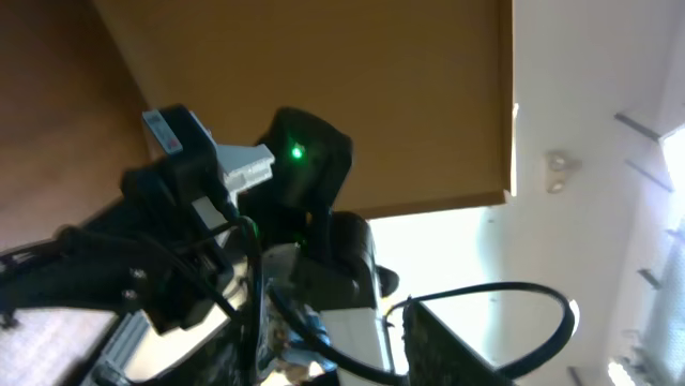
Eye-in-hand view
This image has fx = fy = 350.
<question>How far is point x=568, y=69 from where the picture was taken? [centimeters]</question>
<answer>Its depth is about 222.6 centimeters.</answer>
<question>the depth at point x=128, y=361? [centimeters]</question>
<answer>Maybe 60.5 centimeters.</answer>
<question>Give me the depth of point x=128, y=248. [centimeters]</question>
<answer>19.0 centimeters, roughly.</answer>
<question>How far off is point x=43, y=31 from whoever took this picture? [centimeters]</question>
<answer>57.7 centimeters from the camera.</answer>
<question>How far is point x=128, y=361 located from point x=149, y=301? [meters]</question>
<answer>Close to 0.522 meters.</answer>
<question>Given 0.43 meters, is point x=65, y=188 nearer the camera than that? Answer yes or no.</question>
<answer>No</answer>
